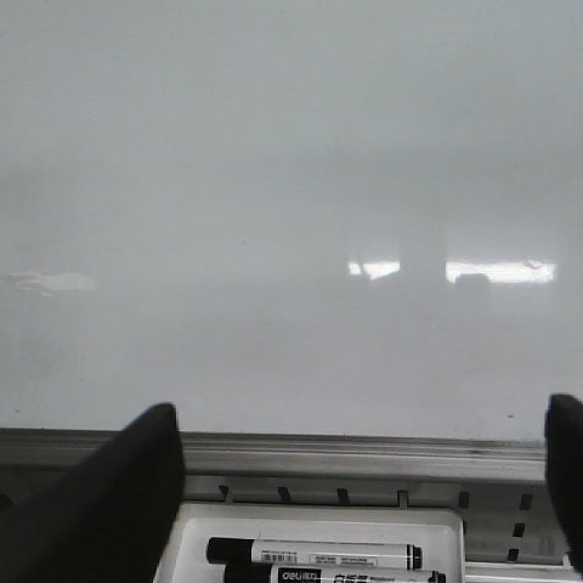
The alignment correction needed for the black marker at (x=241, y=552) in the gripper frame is 81 millimetres to the left and 241 millimetres down.
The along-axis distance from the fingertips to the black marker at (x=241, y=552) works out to 213 millimetres.
